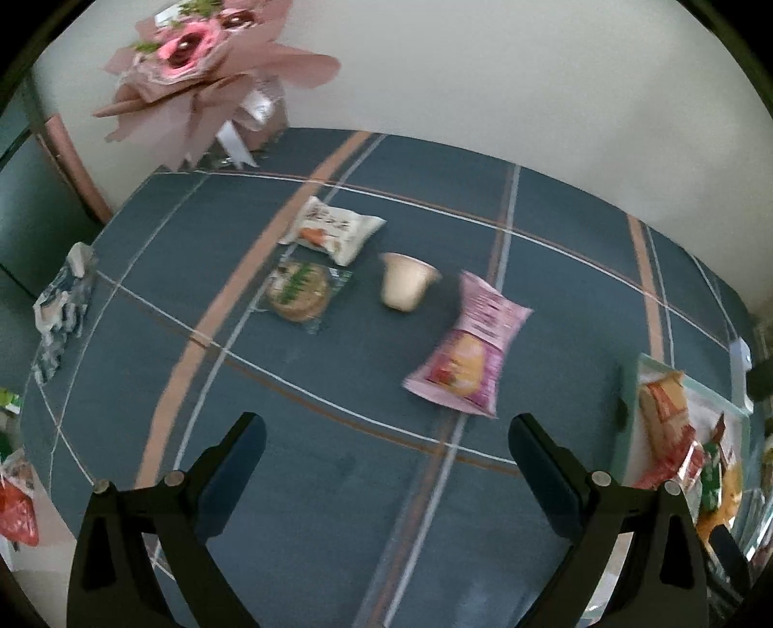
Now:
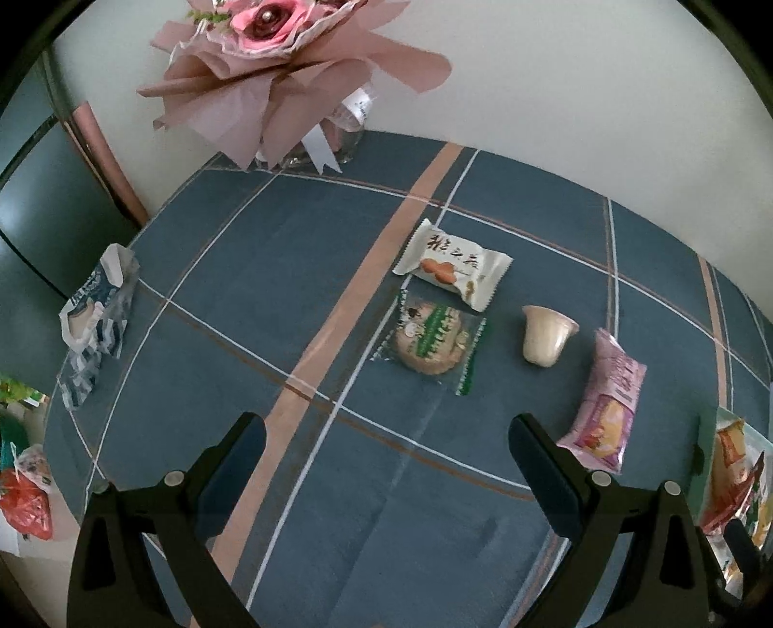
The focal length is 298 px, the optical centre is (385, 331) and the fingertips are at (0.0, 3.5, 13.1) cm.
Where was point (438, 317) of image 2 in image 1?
[302, 272]
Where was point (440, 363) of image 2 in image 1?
[300, 310]
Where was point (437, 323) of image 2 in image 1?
[300, 277]
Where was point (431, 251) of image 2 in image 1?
[309, 221]
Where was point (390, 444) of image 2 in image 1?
[260, 380]
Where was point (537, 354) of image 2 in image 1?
[390, 297]
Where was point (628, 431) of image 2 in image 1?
[495, 369]
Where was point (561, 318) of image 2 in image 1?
[415, 263]
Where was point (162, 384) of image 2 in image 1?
[109, 352]
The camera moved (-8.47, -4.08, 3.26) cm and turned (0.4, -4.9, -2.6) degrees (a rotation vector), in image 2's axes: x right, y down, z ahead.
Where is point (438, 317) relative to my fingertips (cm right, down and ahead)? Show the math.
In image 1: (302, 272)
Lens distortion: small
Without the rotation = (302, 272) rotated by (-0.4, 4.9, 2.6) degrees = (332, 272)
Shift in x = 332 − 438 = -106 px
Pixels from centre = 332 − 385 = -53 px
Depth = (focal length × move right − pixels from centre × move ahead) ÷ shift = (298 × (-8.47) − (-53) × 3.26) ÷ (-106) = (-2524.06 − (-172.78)) ÷ (-106) = -2351.28 ÷ (-106) = 22.2 cm
Right of the camera = (x − centre x) × depth ÷ focal length = (438 − 385) × 22.2 ÷ 298 = 3.9 cm
Down from the camera = (y − centre y) × depth ÷ focal length = (317 − 331) × 22.2 ÷ 298 = -1.0 cm
From the fingertips = (right, down, depth) − fingertips = (3.9, -1.0, 22.2) − (0.0, 3.5, 13.1) = (3.9, -4.5, 9.1) cm
Would the fingertips close on that exact spot? no
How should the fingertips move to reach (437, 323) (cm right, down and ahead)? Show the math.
In image 1: (300, 277)
Lens distortion: small
Without the rotation = (300, 277) rotated by (-0.4, 4.9, 2.6) degrees = (329, 277)
Shift in x = 329 − 437 = -108 px
Pixels from centre = 329 − 385 = -56 px
Depth = (focal length × move right − pixels from centre × move ahead) ÷ shift = (298 × (-8.47) − (-56) × 3.26) ÷ (-108) = (-2524.06 − (-182.56)) ÷ (-108) = -2341.5 ÷ (-108) = 21.7 cm
Right of the camera = (x − centre x) × depth ÷ focal length = (437 − 385) × 21.7 ÷ 298 = 3.8 cm
Down from the camera = (y − centre y) × depth ÷ focal length = (323 − 331) × 21.7 ÷ 298 = -0.6 cm
From the fingertips = (right, down, depth) − fingertips = (3.8, -0.6, 21.7) − (0.0, 3.5, 13.1) = (3.8, -4.1, 8.6) cm
Would the fingertips close on that exact spot? no
